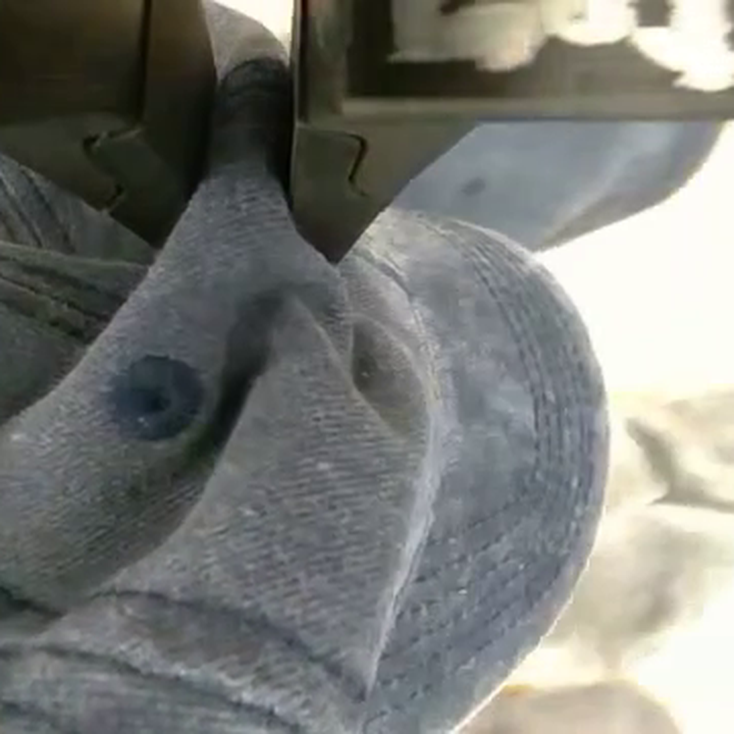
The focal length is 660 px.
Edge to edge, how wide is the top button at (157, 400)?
0.4 inches.
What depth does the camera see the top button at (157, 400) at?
3.2 inches.
